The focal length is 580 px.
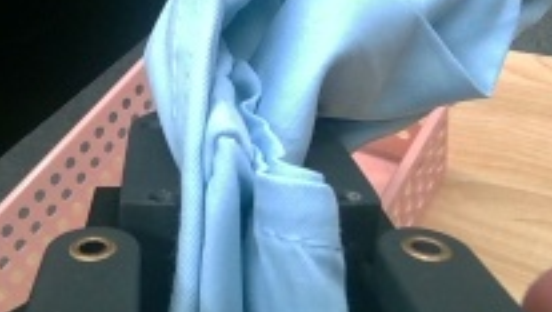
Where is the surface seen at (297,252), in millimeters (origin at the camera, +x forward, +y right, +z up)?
(76, 2, -12)

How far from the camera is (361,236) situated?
0.282ft

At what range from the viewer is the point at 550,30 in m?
1.392

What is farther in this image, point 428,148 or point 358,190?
point 428,148

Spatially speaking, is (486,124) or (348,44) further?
(486,124)

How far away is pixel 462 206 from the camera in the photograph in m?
0.367

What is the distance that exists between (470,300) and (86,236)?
0.047 m

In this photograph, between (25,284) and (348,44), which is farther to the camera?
(25,284)

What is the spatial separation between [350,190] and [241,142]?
17 mm

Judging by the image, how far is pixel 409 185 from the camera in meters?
0.311

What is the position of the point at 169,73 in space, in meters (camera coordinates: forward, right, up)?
(0.093, -0.018, 0.014)

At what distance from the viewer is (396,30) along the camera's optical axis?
0.098m

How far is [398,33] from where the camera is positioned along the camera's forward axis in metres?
0.098

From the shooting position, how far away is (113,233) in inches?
2.99

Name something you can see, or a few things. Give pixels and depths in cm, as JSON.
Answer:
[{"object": "cloth", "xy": [281, 201], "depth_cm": 7.8}]

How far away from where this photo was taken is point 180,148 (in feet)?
0.289

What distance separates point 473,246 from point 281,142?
28.7 centimetres
